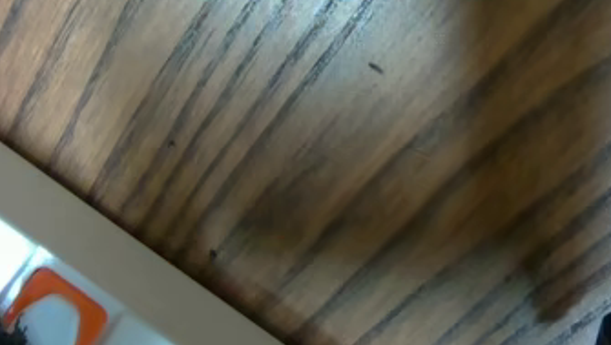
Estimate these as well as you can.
[request] how far is the surface at (517, 115) from the surface at (290, 309) in real life
a. 20.9 cm b. 5.7 cm c. 40.0 cm d. 11.0 cm
[reply] b
[request] What distance is the surface at (192, 236) from the camera at?
a. 11.8 cm b. 7.2 cm
[reply] a
[request] Please verify whether the lens is less than 6 cm from the surface at (580, 15).
a. No b. Yes
[reply] a
[request] Any idea how far the surface at (580, 15) is from the surface at (192, 236)?
a. 8.0 cm b. 11.5 cm
[reply] a
[request] What depth does the camera see the surface at (489, 324) at?
a. 11.3 cm b. 23.7 cm c. 5.4 cm d. 49.7 cm
[reply] a
[request] Let me know whether the surface at (517, 115) is farther from the camera than 20 cm.
a. No b. Yes
[reply] a
[request] Check whether the distance from the camera to the surface at (290, 309) is below 23 cm.
a. No b. Yes
[reply] b
